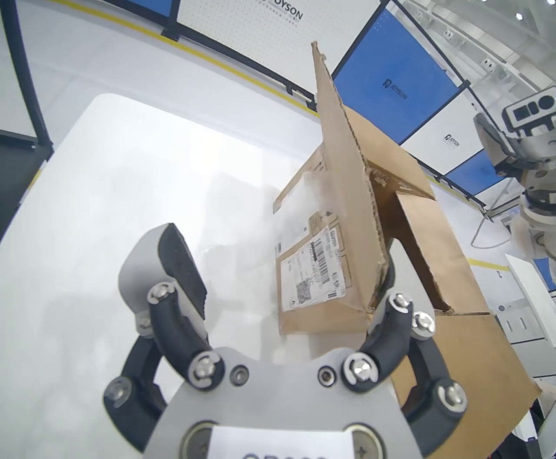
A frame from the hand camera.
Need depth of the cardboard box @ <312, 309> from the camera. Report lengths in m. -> 0.236 m
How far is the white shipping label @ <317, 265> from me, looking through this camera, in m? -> 0.246 m
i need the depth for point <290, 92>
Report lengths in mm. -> 2254 mm
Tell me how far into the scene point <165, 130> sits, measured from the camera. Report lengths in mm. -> 362 mm
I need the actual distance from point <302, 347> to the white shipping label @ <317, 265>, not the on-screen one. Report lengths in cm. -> 14.2 cm
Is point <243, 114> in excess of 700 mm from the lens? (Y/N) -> Y
